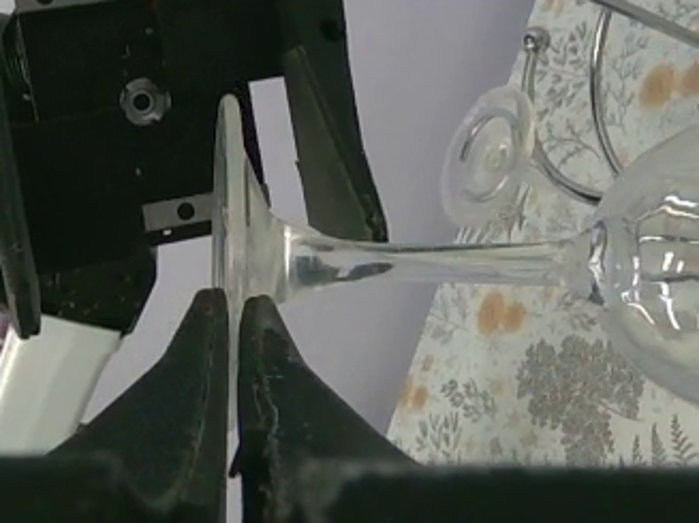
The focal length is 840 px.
[request] At what distance from the camera does the spot at (477, 453) appear? (Unit: millimeters) Say it as you would aloud.
[reply] Eight hundred thirteen millimetres
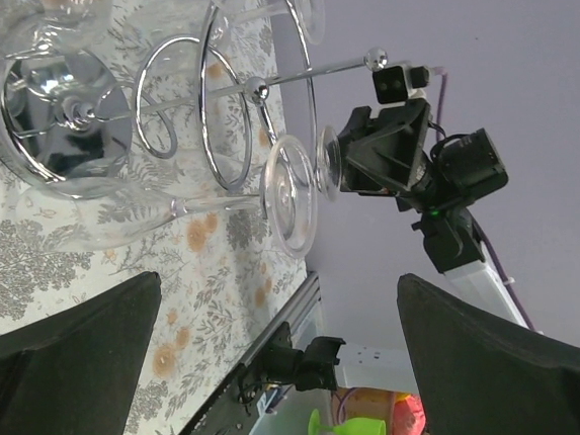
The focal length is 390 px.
[request] At what distance from the camera does the spot at (232, 54) appear? (Unit: millimeters) Say it as you would aloud.
[reply] Six hundred sixty-nine millimetres
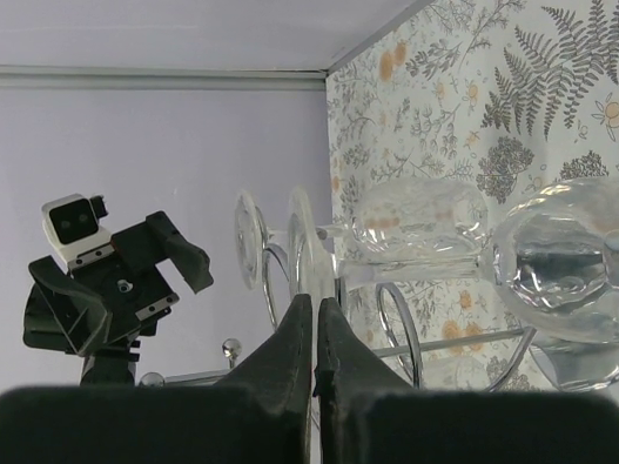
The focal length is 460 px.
[request] At what distance from the camera does the spot at (94, 72) appear? (Unit: millimeters) Say it as you would aloud.
[reply] Seven hundred fifty-six millimetres
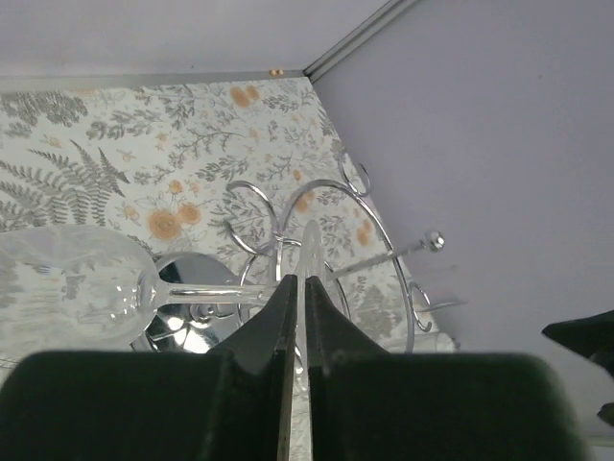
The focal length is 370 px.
[request] At what distance from the camera does the spot at (250, 57) appear? (Unit: millimeters) Say it as you would aloud.
[reply] Six hundred forty-four millimetres
